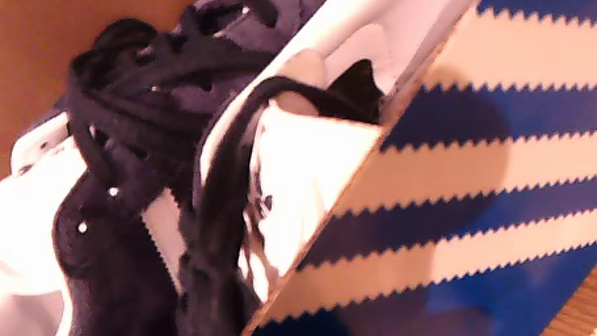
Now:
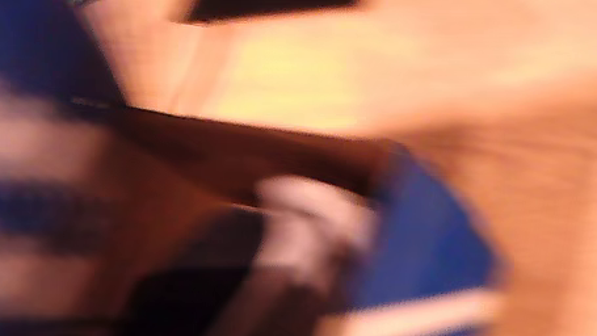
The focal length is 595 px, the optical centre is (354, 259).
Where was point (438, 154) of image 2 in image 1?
out of view
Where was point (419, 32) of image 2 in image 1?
out of view
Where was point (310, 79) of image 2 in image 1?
out of view
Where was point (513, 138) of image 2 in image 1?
out of view
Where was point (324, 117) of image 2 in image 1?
out of view
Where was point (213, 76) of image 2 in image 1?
out of view
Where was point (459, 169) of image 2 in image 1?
out of view
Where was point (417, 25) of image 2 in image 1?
out of view
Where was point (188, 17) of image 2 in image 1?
out of view
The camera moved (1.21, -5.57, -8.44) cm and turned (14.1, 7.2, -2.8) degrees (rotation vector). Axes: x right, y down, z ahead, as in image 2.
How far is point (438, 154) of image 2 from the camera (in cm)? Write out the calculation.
In image 1: out of view, so can't triangulate
Depth by eye ~ 34.2 cm
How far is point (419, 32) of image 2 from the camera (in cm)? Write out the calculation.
In image 1: out of view, so can't triangulate
Depth by eye ~ 38.5 cm
